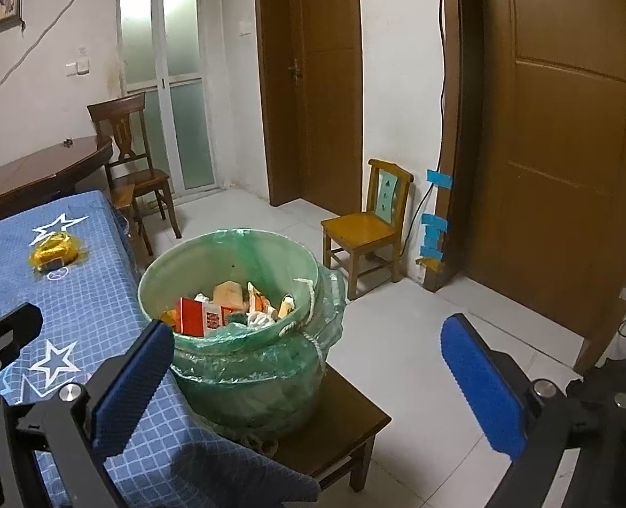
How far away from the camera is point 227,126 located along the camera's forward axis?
2.363 metres

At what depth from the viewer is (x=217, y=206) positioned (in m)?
2.290

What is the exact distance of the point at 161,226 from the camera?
2037 mm

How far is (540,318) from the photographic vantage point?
1164 millimetres

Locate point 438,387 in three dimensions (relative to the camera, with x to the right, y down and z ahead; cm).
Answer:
(40.6, 43.8, 95.2)

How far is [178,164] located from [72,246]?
2.133 m

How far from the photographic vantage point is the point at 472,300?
130.1 centimetres

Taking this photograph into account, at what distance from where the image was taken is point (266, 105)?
6.172ft

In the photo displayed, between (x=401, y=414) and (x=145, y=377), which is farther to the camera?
(x=401, y=414)

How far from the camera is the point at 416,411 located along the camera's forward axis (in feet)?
2.904

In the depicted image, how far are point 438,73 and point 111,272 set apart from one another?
114.3 centimetres

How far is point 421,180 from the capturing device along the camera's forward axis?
4.007 ft

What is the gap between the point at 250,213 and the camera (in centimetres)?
217.1

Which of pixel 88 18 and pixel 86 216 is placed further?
pixel 88 18

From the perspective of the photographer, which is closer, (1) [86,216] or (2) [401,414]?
(1) [86,216]

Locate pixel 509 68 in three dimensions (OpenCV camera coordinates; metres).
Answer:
(0.744, -0.681, 0.916)

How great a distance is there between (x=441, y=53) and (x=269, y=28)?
1.229 m

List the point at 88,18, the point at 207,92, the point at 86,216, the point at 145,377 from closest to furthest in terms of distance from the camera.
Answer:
the point at 145,377, the point at 86,216, the point at 88,18, the point at 207,92

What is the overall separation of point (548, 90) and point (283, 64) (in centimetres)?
154.4

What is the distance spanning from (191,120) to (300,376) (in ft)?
7.883

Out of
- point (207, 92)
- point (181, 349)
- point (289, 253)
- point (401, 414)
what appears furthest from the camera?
point (207, 92)

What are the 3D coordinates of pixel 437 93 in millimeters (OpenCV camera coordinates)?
(450, -572, 1015)

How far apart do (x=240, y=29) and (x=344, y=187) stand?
4.306 feet
